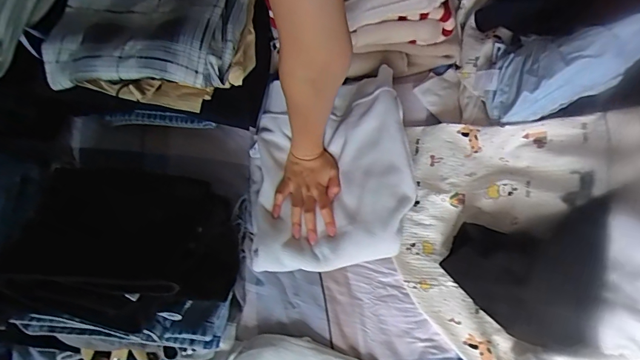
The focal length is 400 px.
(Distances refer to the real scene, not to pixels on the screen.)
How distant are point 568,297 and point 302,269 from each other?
1.143ft

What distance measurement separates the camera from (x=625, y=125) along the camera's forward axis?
0.479 m

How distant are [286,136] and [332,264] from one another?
0.214 m

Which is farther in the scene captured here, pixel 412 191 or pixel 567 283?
pixel 412 191

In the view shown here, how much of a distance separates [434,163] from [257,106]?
0.934 feet

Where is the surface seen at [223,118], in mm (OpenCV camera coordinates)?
(-138, -88, 573)

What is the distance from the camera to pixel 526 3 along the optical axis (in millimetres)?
624

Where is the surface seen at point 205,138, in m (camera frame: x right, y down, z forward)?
(-0.190, -0.069, 0.662)

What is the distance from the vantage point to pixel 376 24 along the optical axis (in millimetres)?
609

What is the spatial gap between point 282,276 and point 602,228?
0.418 meters

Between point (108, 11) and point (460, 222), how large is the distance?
59.0 centimetres

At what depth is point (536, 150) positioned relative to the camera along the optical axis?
1.772 feet

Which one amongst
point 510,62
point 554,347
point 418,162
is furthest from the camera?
point 418,162

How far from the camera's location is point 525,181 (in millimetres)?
543

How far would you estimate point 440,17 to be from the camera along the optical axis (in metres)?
0.608

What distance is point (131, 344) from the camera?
1.687ft

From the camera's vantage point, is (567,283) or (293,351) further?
(293,351)

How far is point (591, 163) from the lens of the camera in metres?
0.493

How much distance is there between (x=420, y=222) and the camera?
0.608 metres

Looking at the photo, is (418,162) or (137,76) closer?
(137,76)

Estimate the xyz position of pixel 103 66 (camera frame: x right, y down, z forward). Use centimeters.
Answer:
(-26.7, -14.0, 49.5)

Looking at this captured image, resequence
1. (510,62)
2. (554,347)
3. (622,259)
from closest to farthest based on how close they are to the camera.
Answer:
(622,259), (554,347), (510,62)

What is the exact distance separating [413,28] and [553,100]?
0.226 meters
